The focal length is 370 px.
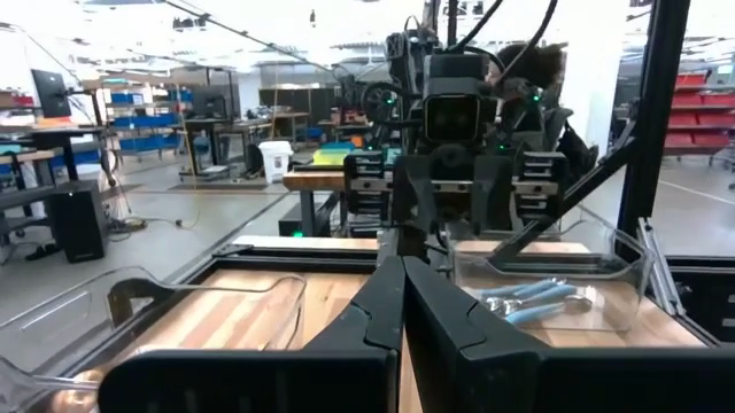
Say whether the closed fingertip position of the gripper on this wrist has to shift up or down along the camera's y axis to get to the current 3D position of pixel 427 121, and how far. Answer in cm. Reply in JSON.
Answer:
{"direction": "up", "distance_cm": 9.6}

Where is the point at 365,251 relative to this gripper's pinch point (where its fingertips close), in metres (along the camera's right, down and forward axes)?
(-0.018, 0.065, 0.626)

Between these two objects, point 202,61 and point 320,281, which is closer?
point 320,281

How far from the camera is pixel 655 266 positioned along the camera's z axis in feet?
1.81

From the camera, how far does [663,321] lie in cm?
50.2

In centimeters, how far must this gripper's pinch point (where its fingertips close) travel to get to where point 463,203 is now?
21.1

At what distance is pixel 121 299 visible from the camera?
52.8cm

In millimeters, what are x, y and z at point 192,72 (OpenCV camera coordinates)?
(-2433, -1874, 5060)

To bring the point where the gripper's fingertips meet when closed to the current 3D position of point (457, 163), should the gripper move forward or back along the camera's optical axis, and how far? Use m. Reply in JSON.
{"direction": "forward", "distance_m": 0.204}

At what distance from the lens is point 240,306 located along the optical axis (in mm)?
564

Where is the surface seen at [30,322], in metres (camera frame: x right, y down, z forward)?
(-0.322, 0.108, 0.349)

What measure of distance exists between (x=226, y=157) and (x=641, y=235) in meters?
5.59

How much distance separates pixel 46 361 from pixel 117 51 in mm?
5705

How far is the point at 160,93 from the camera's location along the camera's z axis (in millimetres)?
5062

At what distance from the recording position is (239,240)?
80.2 centimetres

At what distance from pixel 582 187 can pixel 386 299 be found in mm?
622

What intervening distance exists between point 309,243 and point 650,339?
587 millimetres

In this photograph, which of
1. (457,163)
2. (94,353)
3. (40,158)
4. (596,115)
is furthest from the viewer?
(596,115)

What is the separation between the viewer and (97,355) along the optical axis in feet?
1.41

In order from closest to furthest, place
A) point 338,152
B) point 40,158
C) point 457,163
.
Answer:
point 457,163 < point 338,152 < point 40,158

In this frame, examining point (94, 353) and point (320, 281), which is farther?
point (320, 281)

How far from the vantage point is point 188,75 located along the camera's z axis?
506.4 cm

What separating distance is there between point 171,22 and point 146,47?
1.545ft

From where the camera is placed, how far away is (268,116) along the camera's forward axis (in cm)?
525.0

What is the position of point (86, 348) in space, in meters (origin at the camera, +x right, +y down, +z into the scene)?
(-0.326, 0.160, 0.423)

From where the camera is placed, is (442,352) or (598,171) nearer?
(442,352)

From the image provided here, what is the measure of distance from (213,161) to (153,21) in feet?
6.24
